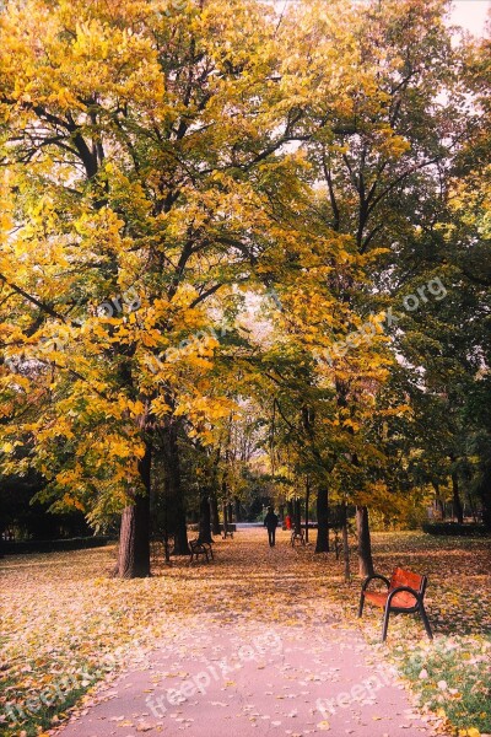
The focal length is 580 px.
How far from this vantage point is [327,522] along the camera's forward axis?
2059 cm

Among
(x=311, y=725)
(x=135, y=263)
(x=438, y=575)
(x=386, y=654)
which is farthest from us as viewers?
(x=438, y=575)

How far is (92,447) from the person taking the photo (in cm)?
743

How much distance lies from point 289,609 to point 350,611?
3.37 ft

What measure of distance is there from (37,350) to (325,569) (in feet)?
40.2

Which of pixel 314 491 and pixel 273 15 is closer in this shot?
pixel 273 15

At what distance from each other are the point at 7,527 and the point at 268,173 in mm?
27627

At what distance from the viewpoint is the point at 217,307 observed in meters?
17.3

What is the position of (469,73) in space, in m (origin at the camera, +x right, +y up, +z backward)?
(5.86, 7.72, -15.08)

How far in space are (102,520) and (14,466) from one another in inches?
258

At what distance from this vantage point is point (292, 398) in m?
10.7

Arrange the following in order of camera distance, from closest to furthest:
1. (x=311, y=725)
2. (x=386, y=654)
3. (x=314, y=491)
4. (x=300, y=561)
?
1. (x=311, y=725)
2. (x=386, y=654)
3. (x=300, y=561)
4. (x=314, y=491)

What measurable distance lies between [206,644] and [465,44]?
52.0ft

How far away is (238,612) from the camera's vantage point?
950 cm

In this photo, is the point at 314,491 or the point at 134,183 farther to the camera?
the point at 314,491

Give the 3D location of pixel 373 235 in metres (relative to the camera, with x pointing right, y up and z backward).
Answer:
(3.66, 3.80, -16.45)

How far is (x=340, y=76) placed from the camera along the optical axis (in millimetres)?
10711

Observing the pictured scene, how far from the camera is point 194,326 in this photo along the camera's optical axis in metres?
7.02

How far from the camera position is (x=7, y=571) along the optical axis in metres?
19.6

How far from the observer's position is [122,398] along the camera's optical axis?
22.7 ft

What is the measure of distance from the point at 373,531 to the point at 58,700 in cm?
3557

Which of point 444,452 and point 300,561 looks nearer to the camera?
point 444,452

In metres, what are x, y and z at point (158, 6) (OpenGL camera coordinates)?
(-1.59, 6.63, -10.57)
